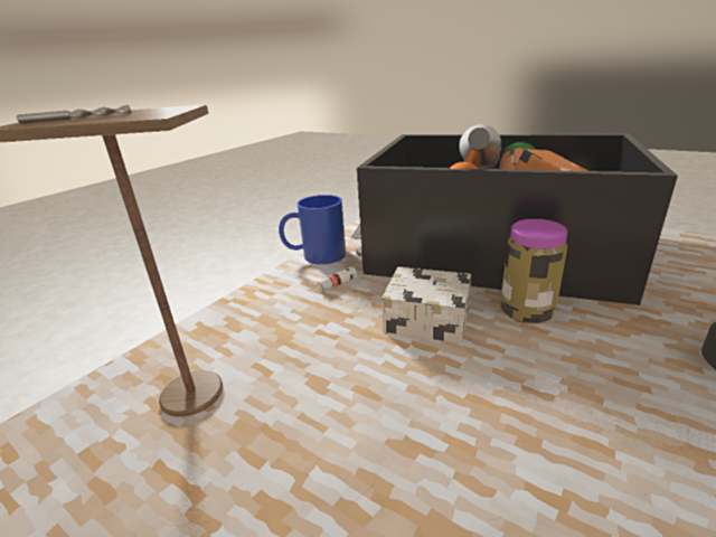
Taking depth into account, pixel x=687, y=408 and the bottle @ x=481, y=147 are thirty-eight centimetres apart.
Along the camera's viewing axis, pixel x=217, y=389 is forty-four centimetres out.
The battery @ x=336, y=279 has a depth from the camera of sixty-two centimetres.
Between the bottle @ x=481, y=147 and the jar @ x=534, y=270, the one that lies farther from the camera is the bottle.
The distance of the jar @ x=534, y=270 from the box @ x=426, y=304 is about thirteen centimetres.
The depth at the box @ x=426, y=304 is forty-eight centimetres.
Seen from the camera, pixel x=392, y=169 lies at a depth of fifty-seven centimetres.
Of the two, pixel x=149, y=267 and pixel x=307, y=253, the one nearest the camera is pixel x=149, y=267.
